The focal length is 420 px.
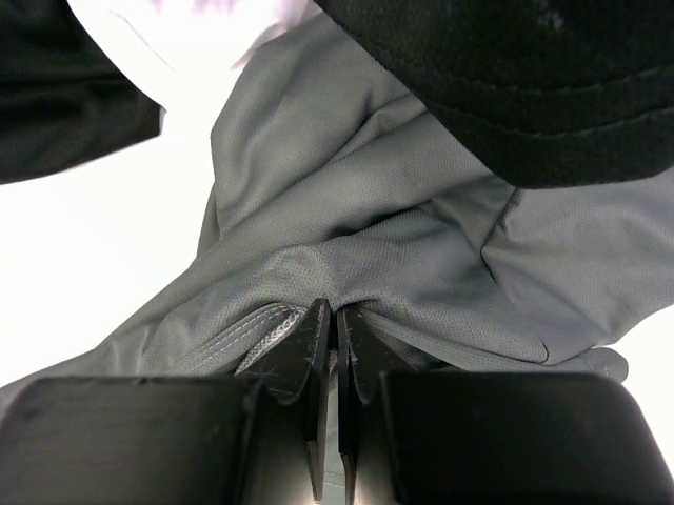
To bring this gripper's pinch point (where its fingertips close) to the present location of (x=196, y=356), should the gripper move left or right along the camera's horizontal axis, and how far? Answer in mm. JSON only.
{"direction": "left", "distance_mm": 59}

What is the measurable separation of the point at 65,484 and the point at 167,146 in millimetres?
211

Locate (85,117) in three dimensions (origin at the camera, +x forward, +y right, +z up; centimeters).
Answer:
(20.1, -12.1, 6.5)

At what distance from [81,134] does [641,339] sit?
0.31 metres

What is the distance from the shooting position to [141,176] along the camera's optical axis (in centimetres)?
21.8

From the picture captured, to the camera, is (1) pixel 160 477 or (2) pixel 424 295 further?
(2) pixel 424 295

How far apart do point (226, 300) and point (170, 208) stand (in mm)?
73

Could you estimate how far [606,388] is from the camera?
0.03 meters

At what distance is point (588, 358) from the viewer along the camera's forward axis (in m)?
0.21

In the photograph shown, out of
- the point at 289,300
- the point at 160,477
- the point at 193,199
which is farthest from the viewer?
the point at 193,199

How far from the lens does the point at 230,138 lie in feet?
0.66

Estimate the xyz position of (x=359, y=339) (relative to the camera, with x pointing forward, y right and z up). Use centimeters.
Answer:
(10.4, 0.7, -2.2)

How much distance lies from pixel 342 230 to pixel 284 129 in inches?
2.25

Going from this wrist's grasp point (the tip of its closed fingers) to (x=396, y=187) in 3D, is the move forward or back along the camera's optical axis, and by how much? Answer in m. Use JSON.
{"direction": "forward", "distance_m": 0.030}

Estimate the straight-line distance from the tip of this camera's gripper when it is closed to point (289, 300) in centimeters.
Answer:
3.0

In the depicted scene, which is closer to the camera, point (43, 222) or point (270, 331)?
point (270, 331)

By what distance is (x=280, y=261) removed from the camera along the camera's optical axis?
0.17m

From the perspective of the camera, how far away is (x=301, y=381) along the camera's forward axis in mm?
78

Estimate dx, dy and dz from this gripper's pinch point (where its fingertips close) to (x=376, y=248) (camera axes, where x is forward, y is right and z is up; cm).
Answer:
(2.6, 1.8, 2.2)

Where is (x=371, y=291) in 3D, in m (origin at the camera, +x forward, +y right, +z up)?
(0.165, 0.015, -0.016)

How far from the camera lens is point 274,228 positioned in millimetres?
187

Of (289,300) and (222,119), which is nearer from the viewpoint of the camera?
(289,300)

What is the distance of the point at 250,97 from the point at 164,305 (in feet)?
0.37

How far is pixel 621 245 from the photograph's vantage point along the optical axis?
0.643 feet

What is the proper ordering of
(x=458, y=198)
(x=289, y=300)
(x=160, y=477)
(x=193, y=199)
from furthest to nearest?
(x=193, y=199)
(x=458, y=198)
(x=289, y=300)
(x=160, y=477)

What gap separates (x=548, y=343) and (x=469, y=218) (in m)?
0.07

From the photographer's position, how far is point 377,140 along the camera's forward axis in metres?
0.19
